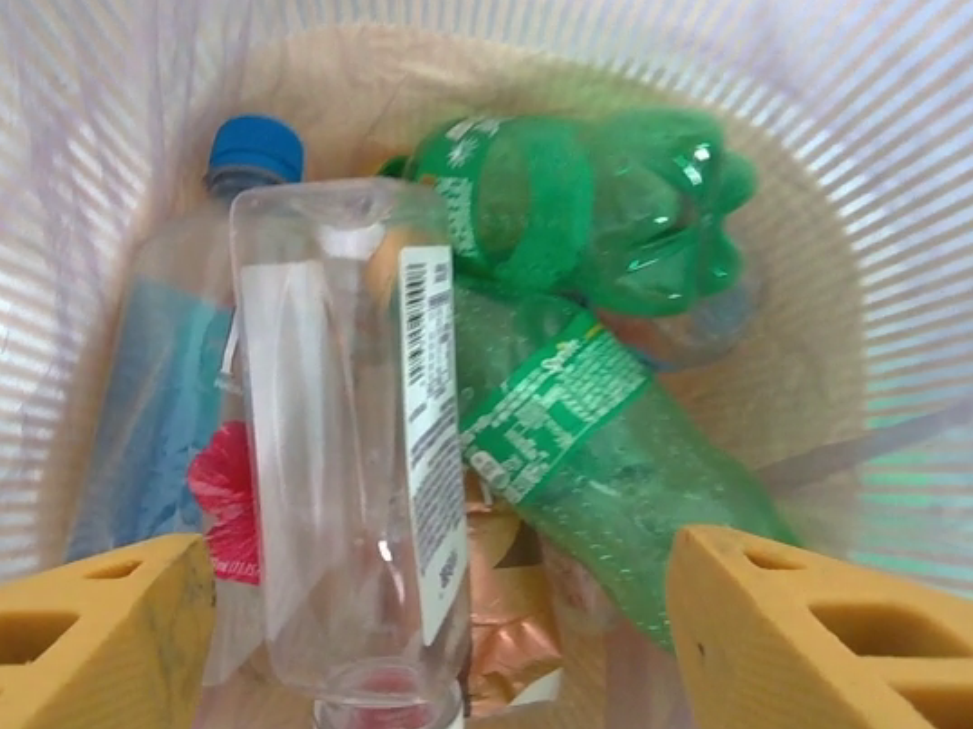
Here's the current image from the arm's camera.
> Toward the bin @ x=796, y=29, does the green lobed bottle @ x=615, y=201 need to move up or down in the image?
up
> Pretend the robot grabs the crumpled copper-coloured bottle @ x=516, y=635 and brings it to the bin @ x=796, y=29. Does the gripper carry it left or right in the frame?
right
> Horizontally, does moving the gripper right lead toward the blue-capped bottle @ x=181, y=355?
no
